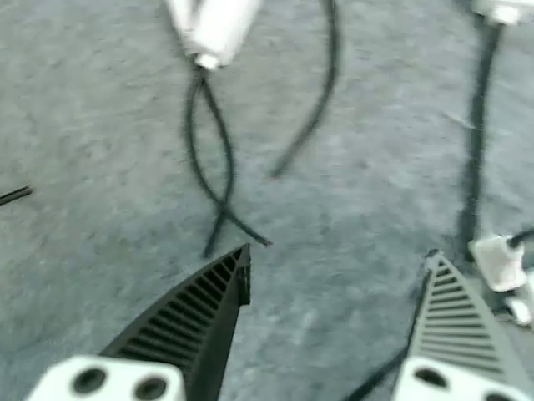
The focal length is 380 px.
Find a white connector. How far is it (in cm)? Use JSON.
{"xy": [499, 262], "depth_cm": 17.7}
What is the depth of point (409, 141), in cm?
20.3
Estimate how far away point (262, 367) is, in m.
0.196
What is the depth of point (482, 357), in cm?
7.4
